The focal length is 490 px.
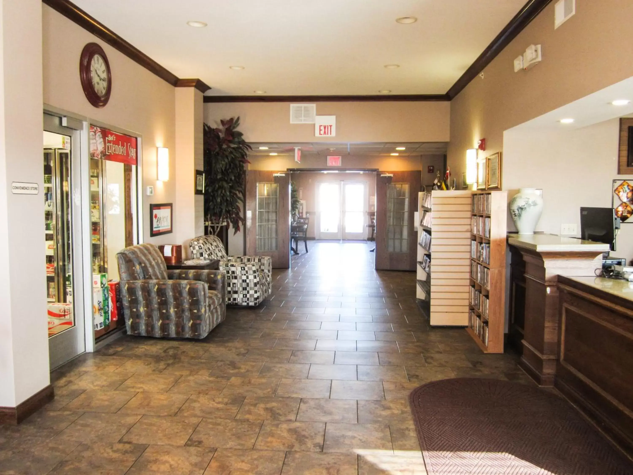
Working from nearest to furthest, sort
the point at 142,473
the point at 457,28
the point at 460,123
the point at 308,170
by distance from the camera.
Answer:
the point at 142,473 → the point at 457,28 → the point at 460,123 → the point at 308,170

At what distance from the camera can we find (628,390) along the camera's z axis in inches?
110

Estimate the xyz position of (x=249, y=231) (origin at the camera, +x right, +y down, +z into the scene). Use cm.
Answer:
(-143, -14, 1037)

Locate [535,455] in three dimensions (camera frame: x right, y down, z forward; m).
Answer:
(1.24, 1.24, 2.75)

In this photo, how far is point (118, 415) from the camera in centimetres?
324

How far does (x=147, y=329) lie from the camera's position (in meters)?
4.96

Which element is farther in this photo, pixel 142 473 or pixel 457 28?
pixel 457 28

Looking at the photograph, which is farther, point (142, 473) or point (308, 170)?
point (308, 170)

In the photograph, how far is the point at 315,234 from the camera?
54.1 feet

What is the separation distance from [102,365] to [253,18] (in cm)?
338

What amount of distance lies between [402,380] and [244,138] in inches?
202

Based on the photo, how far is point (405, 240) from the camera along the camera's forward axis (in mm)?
9961

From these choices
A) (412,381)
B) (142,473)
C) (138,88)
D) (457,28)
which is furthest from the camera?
(138,88)

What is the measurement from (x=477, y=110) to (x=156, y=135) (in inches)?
158

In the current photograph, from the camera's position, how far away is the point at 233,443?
288 centimetres

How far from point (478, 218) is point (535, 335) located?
4.77 feet

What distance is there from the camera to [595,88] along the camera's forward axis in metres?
3.20

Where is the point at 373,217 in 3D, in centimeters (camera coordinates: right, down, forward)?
(187, -64, 1580)

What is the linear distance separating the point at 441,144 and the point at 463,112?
1.88m

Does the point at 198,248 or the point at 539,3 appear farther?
the point at 198,248

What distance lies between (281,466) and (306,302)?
13.7ft

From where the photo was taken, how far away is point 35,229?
3.28 metres

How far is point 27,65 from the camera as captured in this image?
3.17 meters
